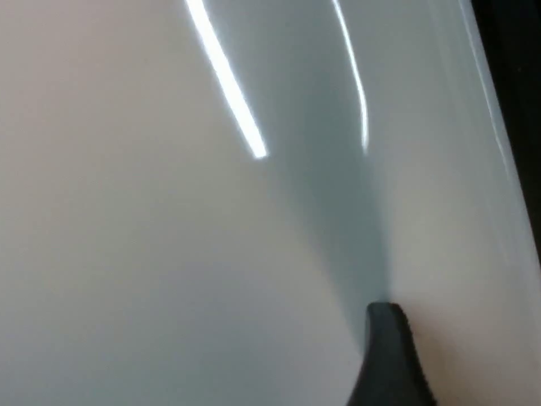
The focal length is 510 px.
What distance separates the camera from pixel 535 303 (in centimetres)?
11.2

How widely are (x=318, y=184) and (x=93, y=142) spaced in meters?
0.06

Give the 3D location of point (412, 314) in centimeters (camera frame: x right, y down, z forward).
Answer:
(3.4, 2.6, 11.9)

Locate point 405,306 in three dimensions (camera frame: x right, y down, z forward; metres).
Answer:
(0.032, 0.025, 0.119)

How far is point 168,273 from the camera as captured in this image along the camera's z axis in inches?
5.03

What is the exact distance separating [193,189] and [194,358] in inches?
1.70

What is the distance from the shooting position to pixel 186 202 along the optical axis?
0.410 ft

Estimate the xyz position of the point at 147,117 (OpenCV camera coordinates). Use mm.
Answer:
(-29, -20, 123)

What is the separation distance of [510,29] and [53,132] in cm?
10.6

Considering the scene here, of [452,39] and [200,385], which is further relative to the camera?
[200,385]

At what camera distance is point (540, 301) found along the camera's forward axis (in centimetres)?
11.2

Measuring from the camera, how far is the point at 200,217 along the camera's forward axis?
4.91 inches

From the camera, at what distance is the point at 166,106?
4.81 inches

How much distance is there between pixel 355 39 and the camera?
0.360 ft

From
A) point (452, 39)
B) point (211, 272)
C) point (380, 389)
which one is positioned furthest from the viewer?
point (211, 272)

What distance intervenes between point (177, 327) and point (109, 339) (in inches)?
0.74

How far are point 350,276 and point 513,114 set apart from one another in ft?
0.17

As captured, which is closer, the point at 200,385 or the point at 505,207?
the point at 505,207

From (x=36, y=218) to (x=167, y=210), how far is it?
3.4 centimetres

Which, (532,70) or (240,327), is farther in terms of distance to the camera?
(240,327)

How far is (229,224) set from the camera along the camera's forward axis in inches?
4.87

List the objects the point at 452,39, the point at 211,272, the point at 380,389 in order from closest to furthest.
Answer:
1. the point at 380,389
2. the point at 452,39
3. the point at 211,272

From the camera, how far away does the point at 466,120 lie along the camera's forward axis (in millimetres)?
107
